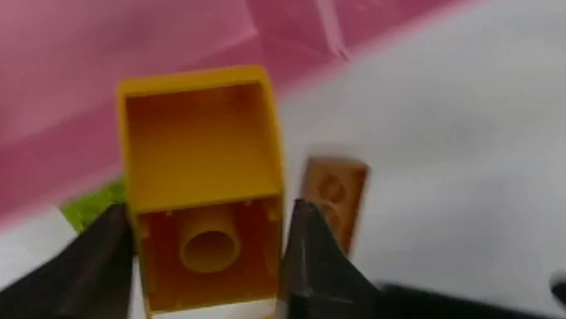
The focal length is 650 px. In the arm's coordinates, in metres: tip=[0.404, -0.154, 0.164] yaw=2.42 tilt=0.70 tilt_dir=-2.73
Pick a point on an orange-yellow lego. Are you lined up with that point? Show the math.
Orange-yellow lego: pixel (201, 132)
Going straight down, the gripper lands at: (172, 223)
Error right in the picture ≈ 0.006 m
Error up in the picture ≈ 0.022 m
Picture right, in the arm's axes = (cos(yaw), sin(yaw)) = (cos(2.42), sin(2.42)) = (-0.751, 0.661)
Picture up, in the arm's axes = (-sin(yaw), cos(yaw)) = (-0.661, -0.751)
Move = error right × picture right + error up × picture up = 0.006 × (-0.751, 0.661) + 0.022 × (-0.661, -0.751) = (-0.019, -0.013) m
Target = tip + move = (0.404, -0.154) + (-0.019, -0.013) = (0.385, -0.167) m
Distance to move = √((-0.019)² + (-0.013)²) = 0.023 m
Lined up (within 0.02 m)? 0.023 ≥ 0.02, so no
